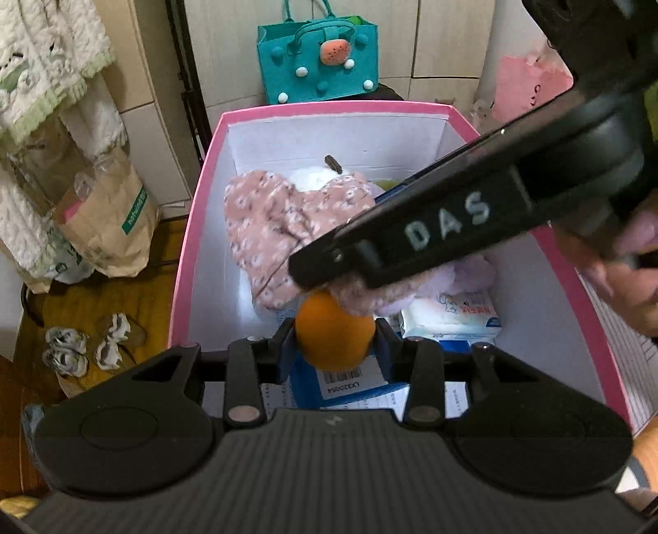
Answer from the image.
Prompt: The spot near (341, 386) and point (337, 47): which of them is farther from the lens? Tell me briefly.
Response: Point (337, 47).

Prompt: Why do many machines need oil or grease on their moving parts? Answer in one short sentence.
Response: Oil or grease reduces friction and wear between the moving parts.

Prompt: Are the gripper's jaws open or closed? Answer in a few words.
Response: Partly open, around an object

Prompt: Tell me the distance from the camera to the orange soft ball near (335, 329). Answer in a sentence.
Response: The depth is 12.8 centimeters.

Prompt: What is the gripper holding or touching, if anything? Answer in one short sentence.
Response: The gripper has a round orange object between its jaws.

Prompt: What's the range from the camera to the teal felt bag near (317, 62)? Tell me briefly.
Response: 63.2 centimeters.

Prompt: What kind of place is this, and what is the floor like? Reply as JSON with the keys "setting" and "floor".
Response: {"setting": "indoor room in a home", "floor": "brown wood-look"}

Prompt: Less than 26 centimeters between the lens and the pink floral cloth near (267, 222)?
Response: yep

